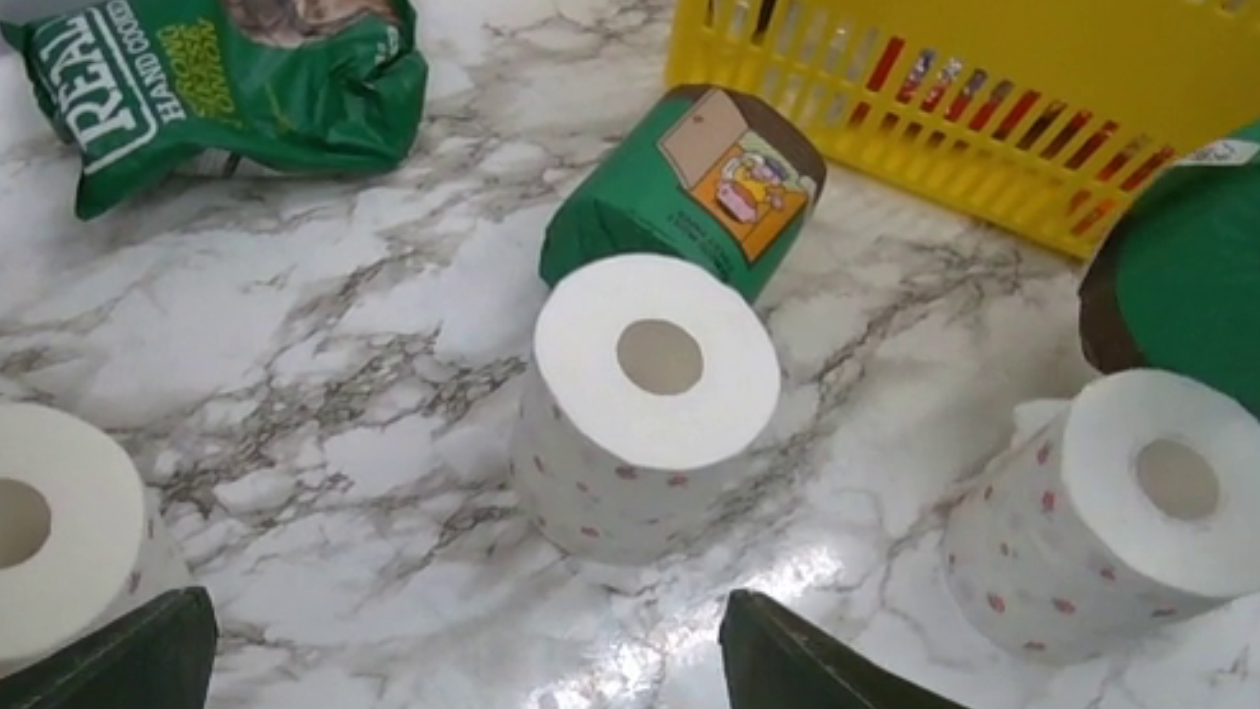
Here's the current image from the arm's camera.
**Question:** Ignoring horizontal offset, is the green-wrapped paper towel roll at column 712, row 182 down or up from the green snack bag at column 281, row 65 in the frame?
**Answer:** down

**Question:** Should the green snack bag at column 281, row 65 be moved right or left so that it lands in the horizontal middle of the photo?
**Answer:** right

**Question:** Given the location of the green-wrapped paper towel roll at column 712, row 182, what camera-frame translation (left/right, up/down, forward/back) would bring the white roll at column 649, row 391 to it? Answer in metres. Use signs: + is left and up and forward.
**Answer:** (-0.040, 0.107, 0.059)

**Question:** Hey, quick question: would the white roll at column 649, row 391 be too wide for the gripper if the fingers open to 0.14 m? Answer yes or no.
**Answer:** No.

